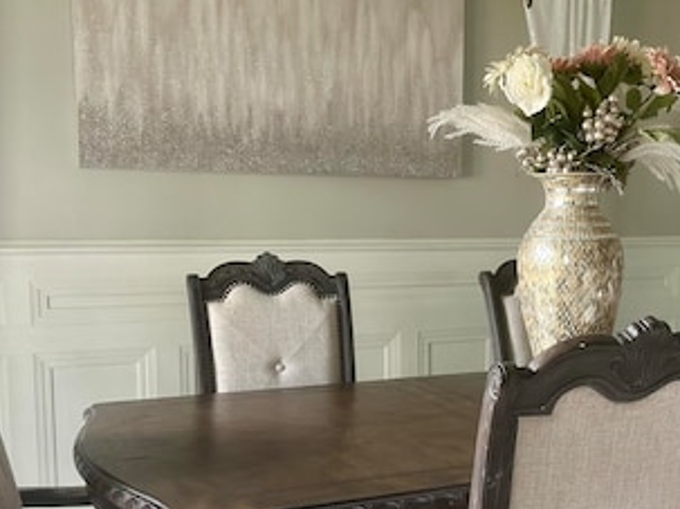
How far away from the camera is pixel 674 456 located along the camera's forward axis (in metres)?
1.48

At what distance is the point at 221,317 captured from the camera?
283cm

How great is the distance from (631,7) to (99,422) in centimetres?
306

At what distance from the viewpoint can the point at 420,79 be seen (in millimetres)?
3970

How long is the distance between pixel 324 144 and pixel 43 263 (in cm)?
106

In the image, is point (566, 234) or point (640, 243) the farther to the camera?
point (640, 243)

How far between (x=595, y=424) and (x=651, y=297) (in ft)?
10.7

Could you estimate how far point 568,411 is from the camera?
1.39 m

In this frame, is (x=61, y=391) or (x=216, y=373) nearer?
(x=216, y=373)

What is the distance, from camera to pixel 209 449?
1.99m

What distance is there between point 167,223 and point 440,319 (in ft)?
3.71

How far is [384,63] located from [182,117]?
0.79m

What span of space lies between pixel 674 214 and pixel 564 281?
2.53 m

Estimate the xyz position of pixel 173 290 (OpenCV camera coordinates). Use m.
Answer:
(-0.58, 0.13, 3.72)

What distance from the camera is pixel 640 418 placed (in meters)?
1.44

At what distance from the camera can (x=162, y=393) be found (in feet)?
12.2

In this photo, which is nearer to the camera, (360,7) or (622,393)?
(622,393)

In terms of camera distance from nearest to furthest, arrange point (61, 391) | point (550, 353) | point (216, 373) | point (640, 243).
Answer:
1. point (550, 353)
2. point (216, 373)
3. point (61, 391)
4. point (640, 243)

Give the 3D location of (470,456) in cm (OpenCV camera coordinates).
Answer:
(24, 38, 188)

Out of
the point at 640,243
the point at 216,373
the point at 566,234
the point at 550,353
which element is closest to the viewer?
the point at 550,353

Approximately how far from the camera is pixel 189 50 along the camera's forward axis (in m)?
3.66

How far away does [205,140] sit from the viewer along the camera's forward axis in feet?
12.2

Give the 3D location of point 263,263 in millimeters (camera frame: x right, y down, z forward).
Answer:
(-207, 28, 2907)
